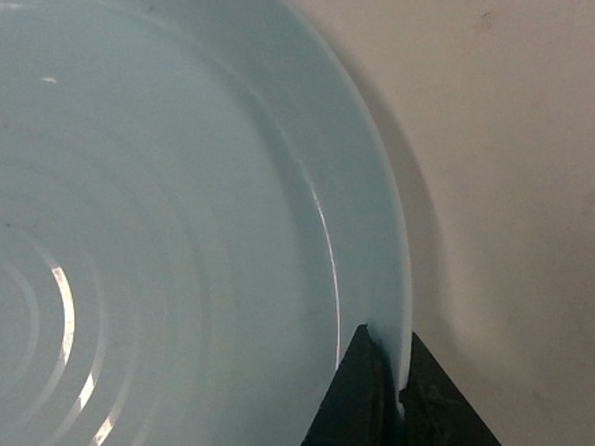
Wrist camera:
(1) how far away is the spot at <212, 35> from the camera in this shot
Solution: 11.9 centimeters.
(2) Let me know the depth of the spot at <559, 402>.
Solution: 11.2 centimeters.
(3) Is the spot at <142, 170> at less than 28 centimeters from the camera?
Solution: Yes.
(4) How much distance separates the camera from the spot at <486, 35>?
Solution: 12.8 centimeters.
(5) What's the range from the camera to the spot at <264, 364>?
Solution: 10.6 centimeters.
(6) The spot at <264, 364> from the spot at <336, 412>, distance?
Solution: 3.4 centimeters.
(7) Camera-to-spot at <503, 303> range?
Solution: 11.6 centimeters.
